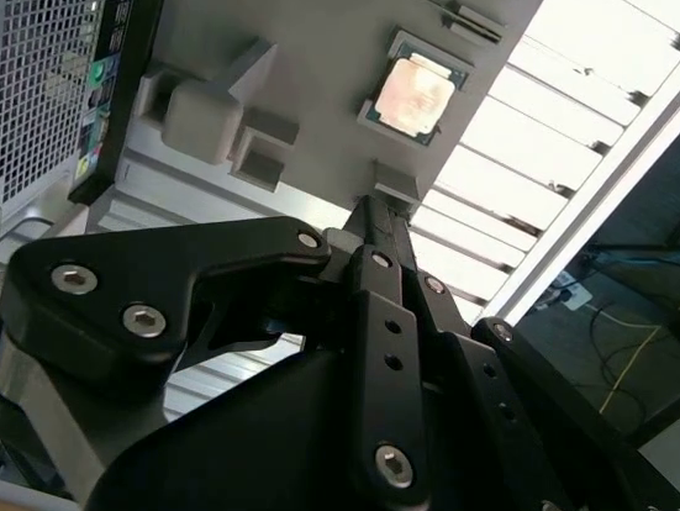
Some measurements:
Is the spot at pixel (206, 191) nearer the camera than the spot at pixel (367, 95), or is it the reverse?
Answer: the spot at pixel (367, 95)
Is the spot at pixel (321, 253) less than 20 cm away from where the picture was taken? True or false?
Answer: true
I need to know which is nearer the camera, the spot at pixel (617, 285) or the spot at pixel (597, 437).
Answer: the spot at pixel (597, 437)
